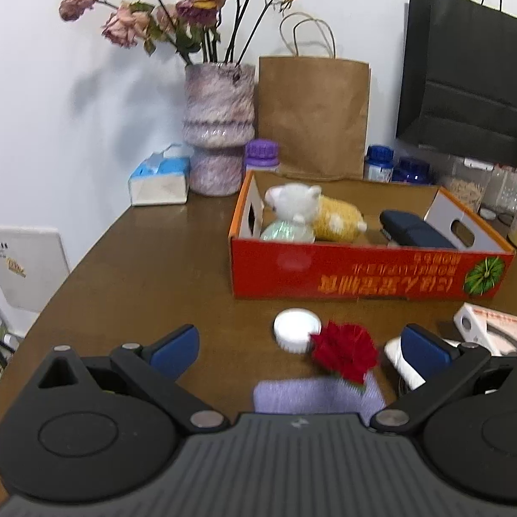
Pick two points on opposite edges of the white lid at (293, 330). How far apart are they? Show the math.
Real size ≈ 4.2 cm
Opposite edges: (282, 349), (306, 309)
Size in pixels = √((306 − 282)² + (349 − 309)²) = 47 px
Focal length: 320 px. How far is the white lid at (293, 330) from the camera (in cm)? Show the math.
Depth = focal length × real size / size in pixels = 320 × 4.2 / 47 = 28.6 cm
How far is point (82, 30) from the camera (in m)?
0.442
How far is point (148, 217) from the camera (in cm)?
45.9
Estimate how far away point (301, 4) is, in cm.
47.5
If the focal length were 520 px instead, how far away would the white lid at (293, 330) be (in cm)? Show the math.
Depth = focal length × real size / size in pixels = 520 × 4.2 / 47 = 46.5 cm
